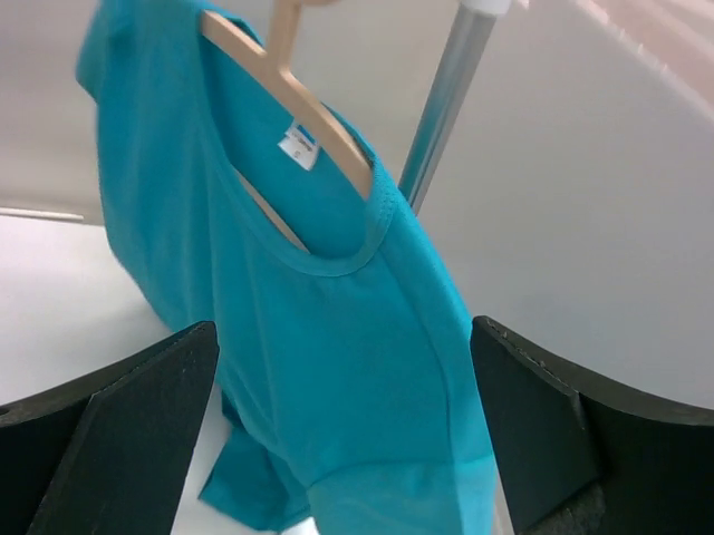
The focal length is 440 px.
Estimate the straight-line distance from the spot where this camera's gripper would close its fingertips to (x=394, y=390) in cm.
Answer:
11.1

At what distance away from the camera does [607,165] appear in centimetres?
43.2

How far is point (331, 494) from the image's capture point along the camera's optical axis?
311 millimetres

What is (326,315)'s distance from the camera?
0.845ft

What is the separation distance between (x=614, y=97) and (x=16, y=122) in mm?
775

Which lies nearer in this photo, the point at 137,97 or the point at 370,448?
the point at 370,448

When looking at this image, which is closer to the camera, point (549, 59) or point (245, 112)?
point (245, 112)

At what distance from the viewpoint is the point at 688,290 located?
35.7 centimetres

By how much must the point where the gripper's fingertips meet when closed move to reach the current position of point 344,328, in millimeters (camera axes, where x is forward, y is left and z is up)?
(103, 3, -14)

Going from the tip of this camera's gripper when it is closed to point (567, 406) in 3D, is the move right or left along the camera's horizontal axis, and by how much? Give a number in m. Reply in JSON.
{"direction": "right", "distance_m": 0.044}

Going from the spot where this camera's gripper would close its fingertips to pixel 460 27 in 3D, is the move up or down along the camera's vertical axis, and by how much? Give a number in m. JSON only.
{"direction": "up", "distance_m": 0.131}

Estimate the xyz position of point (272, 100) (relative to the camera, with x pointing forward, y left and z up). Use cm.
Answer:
(23.9, 4.7, 9.3)

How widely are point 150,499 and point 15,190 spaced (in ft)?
2.722

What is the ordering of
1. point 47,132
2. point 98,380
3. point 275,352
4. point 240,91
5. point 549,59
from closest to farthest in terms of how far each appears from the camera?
1. point 98,380
2. point 240,91
3. point 275,352
4. point 549,59
5. point 47,132

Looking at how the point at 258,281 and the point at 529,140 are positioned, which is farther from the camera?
the point at 529,140

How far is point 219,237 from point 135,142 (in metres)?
0.111

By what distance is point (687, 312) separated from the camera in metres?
0.357

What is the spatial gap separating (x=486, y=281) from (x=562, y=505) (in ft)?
1.696

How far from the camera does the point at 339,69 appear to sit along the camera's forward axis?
62.6 cm

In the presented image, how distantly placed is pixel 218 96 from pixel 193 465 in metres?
0.476

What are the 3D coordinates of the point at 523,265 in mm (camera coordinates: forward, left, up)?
(526, -197, 6)

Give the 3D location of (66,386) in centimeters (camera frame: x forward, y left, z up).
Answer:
(9.2, 6.2, -2.4)

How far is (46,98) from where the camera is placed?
1.995 ft

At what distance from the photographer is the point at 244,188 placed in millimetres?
273

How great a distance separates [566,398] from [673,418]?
0.021m

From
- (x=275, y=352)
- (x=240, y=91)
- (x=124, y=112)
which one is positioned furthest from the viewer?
(x=124, y=112)

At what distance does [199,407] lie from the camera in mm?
132
